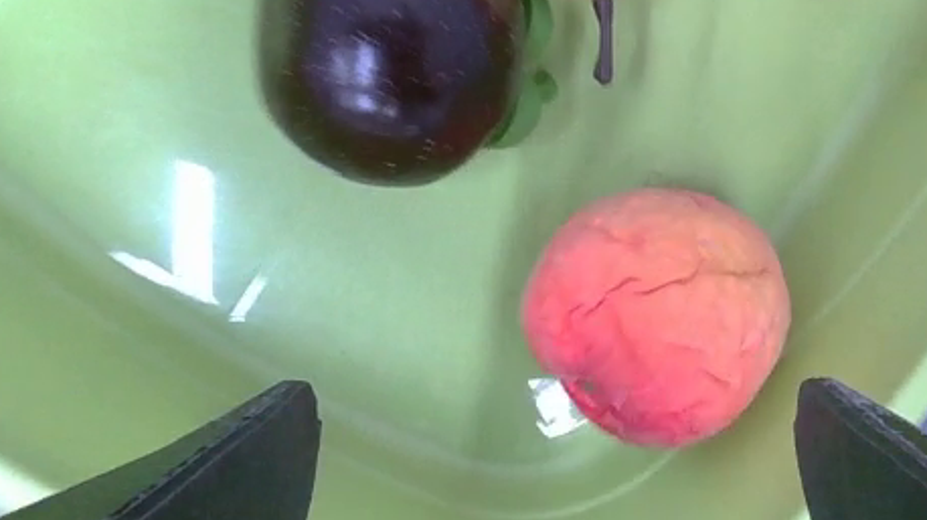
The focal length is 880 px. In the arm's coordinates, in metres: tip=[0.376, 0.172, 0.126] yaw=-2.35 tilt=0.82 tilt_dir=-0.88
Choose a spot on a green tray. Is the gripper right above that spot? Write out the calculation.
Green tray: at (41, 251)
Going straight down, the gripper lands at: (535, 353)
Error right in the image ≈ -0.127 m
Error up in the image ≈ 0.023 m
Image right, in the arm's axes = (cos(yaw), sin(yaw)) = (cos(-2.35), sin(-2.35)) = (-0.703, -0.711)
Image up, in the arm's axes = (-sin(yaw), cos(yaw)) = (0.711, -0.703)
Move = error right × image right + error up × image up = -0.127 × (-0.703, -0.711) + 0.023 × (0.711, -0.703) = (0.106, 0.074) m
New position = tip + move = (0.376, 0.172) + (0.106, 0.074) = (0.482, 0.246) m
Distance to move = √(0.106² + 0.074²) = 0.129 m
Lined up (within 0.02 m)? 0.129 ≥ 0.02, so no
